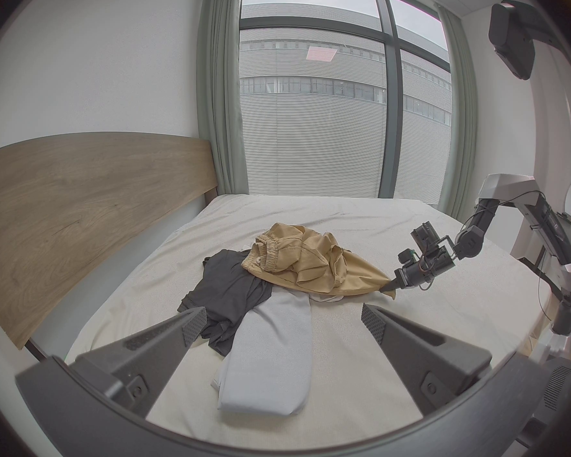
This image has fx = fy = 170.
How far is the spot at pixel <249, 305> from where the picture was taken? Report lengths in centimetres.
35.5 cm
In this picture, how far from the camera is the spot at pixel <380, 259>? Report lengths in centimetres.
58.2 cm
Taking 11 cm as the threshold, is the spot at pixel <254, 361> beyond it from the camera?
yes
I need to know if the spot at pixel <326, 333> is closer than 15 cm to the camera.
no
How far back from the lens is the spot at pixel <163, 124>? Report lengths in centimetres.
69.4 cm
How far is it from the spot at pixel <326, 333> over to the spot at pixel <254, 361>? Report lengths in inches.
6.6 in
